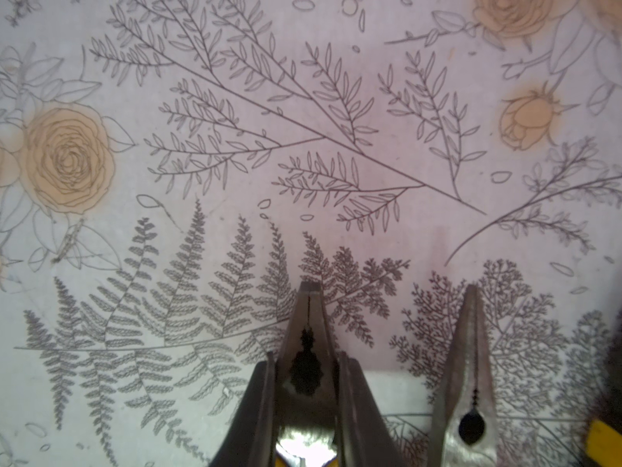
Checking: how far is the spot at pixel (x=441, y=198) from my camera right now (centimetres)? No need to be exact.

Approximately 9 cm.

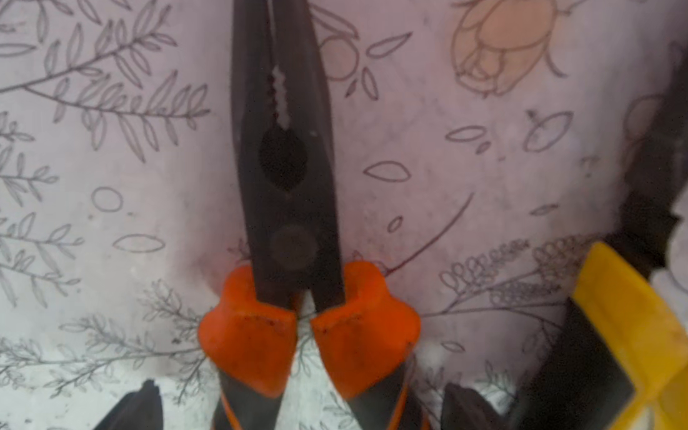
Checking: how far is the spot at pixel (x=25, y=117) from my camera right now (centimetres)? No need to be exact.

Approximately 8 cm.

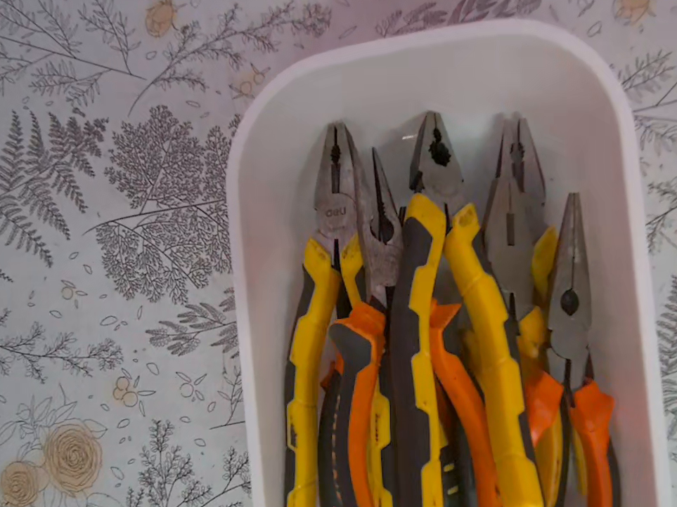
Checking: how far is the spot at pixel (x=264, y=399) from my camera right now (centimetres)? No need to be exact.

Approximately 21 cm.

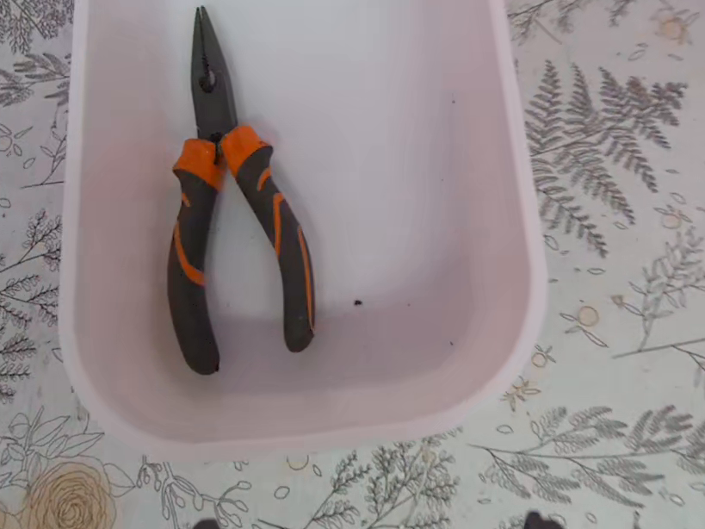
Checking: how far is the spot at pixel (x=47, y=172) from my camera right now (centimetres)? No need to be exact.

Approximately 28 cm.

